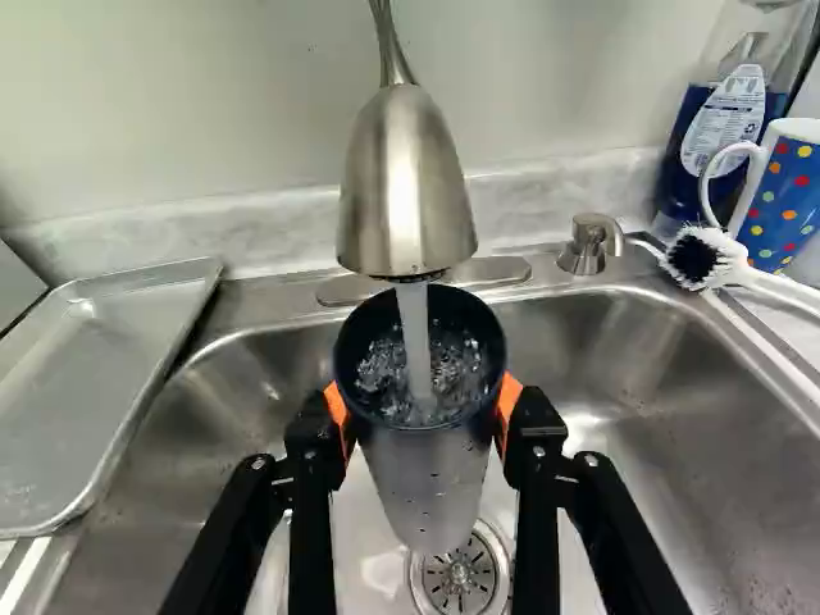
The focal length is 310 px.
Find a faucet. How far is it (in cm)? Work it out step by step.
Location: (596, 233)
Edges: (581, 274), (605, 216)
Span in pixels = √((605 - 581)² + (274 - 216)²) = 63 px
Real span ≈ 7.1 cm
Distance from the camera = focal length × real span / span in pixels = 310 × 7.1 / 63 = 34.9 cm
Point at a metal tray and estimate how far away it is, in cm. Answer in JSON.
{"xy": [83, 361], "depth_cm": 32.6}
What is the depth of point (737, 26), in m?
0.293
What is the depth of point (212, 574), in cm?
8.3
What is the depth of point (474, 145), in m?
0.378
